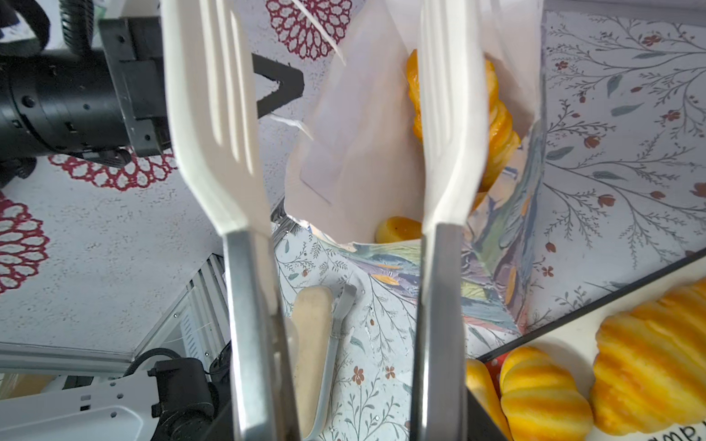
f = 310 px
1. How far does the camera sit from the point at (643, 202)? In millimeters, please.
I'd say 318 mm.
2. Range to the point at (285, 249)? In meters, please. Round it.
It's roughly 0.58 m from the lens.
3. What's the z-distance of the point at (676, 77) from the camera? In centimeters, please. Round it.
34 cm or so.
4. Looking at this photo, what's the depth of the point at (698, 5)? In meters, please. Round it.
It's about 0.37 m away.
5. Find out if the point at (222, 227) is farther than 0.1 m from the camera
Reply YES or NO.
NO.
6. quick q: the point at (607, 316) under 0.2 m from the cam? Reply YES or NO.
NO.
